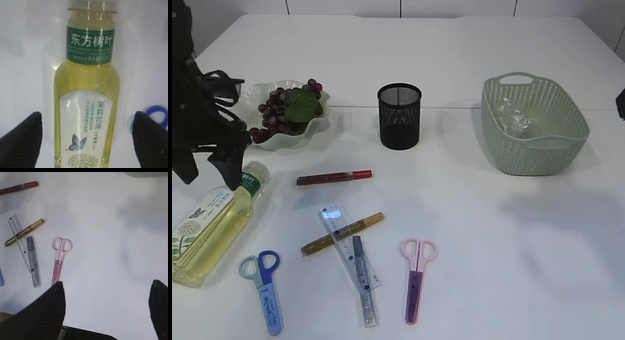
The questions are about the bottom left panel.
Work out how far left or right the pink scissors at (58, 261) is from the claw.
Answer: 11.2 centimeters left
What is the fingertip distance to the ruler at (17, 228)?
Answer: 42.4 centimeters
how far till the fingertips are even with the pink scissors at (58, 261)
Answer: 27.8 centimeters
